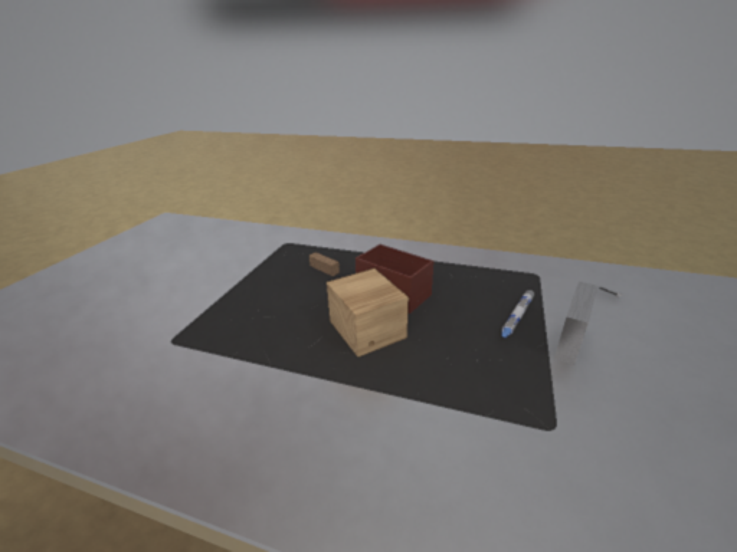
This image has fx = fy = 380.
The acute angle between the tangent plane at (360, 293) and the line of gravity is 90 degrees.
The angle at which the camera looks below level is 30 degrees.
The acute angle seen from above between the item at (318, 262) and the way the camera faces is 48 degrees.
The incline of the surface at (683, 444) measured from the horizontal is 0 degrees.
